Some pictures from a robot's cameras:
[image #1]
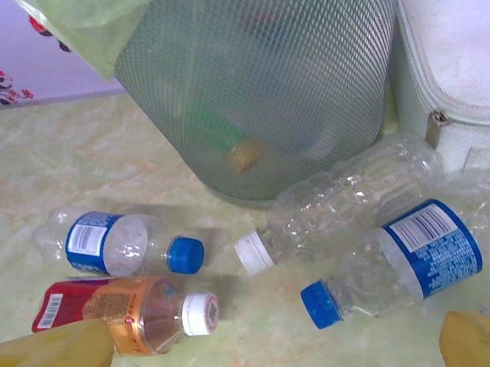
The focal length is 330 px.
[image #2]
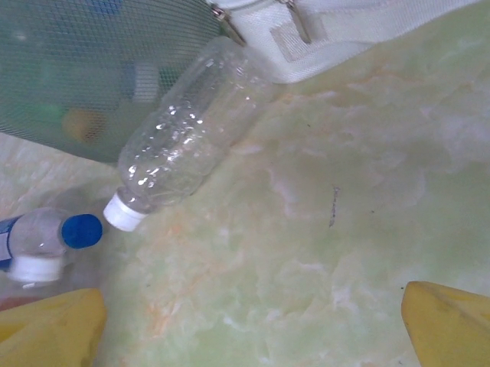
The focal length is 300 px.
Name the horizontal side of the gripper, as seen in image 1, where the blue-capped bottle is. Right
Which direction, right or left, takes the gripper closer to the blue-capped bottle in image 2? Left
